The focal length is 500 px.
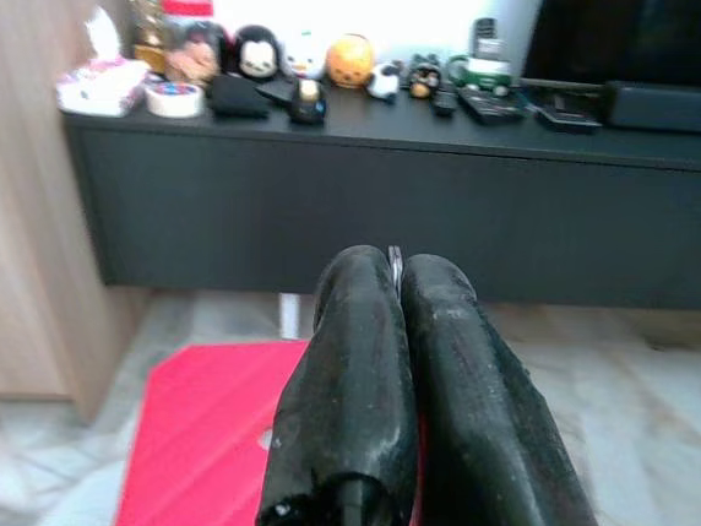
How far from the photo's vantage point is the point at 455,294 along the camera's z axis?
74 mm

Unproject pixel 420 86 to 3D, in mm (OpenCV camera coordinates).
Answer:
(143, -363, 998)

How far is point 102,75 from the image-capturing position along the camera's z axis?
746 millimetres

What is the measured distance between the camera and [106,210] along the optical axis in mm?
849

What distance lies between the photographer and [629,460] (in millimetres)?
969

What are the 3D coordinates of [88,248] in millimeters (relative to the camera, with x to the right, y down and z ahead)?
(-472, -27, 878)

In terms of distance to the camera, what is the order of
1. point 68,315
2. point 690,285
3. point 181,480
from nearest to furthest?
1. point 181,480
2. point 68,315
3. point 690,285

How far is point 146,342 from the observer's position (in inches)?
43.84

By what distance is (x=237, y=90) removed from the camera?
2.795 feet

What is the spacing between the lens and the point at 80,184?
0.82 meters

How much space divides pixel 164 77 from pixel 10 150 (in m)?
0.38

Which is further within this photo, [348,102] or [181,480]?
[348,102]

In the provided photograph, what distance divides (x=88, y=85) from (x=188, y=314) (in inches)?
24.16

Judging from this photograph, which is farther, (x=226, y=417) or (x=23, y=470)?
(x=23, y=470)

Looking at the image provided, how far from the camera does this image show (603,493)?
2.976 feet

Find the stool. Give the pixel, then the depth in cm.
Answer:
[204,427], 46.0 cm

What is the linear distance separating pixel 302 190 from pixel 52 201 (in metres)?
0.39

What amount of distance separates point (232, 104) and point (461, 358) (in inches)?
33.14

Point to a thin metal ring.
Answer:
(395, 256)
